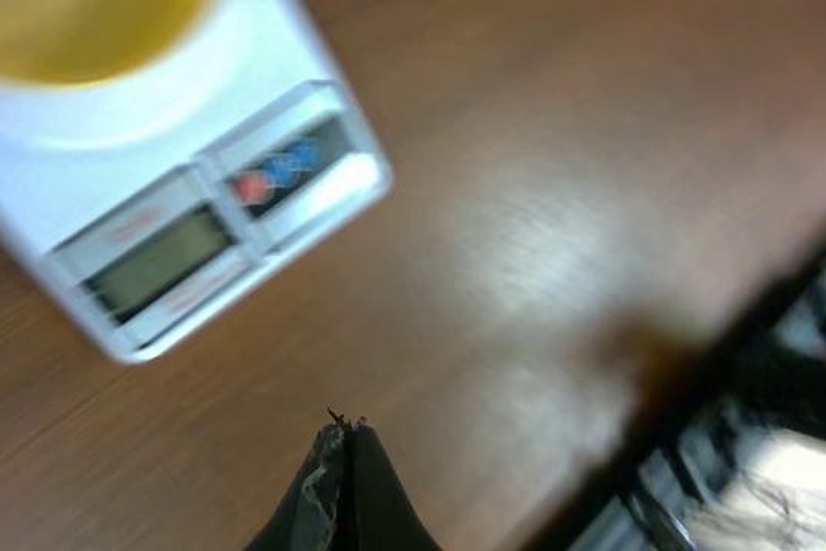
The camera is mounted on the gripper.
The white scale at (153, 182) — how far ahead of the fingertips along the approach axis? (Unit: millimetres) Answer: about 134 millimetres
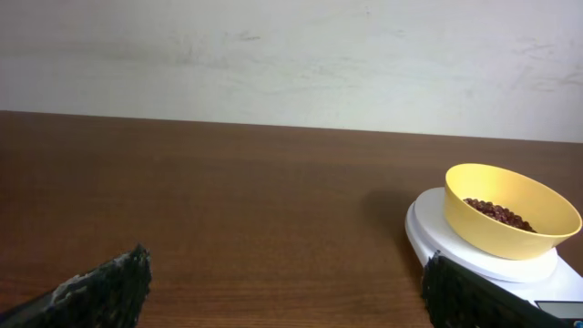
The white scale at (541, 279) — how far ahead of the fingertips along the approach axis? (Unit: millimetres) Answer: about 133 millimetres
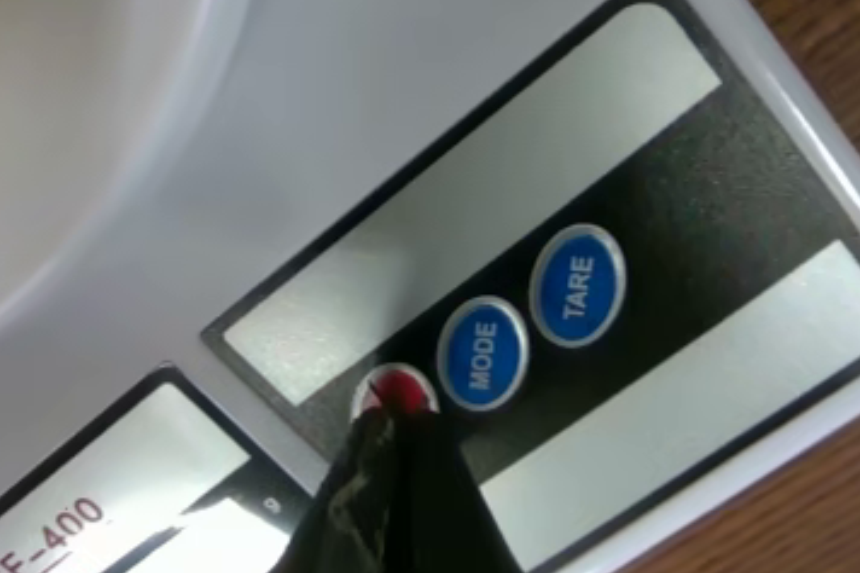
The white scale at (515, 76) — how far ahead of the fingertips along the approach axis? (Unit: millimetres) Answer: about 13 millimetres
